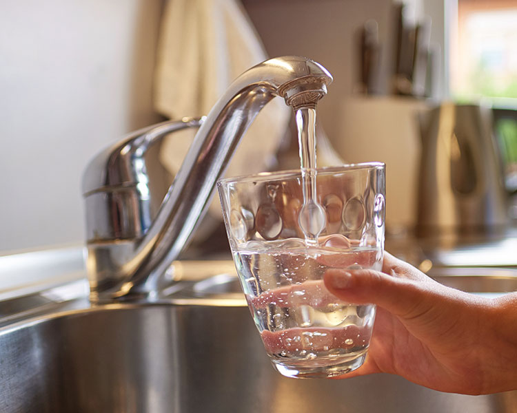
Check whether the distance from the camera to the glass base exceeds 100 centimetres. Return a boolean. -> false
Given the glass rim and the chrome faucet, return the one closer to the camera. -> the glass rim
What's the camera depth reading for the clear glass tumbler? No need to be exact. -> 43 centimetres
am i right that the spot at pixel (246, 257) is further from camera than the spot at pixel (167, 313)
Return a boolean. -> false
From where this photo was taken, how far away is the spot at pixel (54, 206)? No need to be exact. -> 76 centimetres
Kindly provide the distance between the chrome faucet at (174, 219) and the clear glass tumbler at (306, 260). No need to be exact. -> 19 centimetres
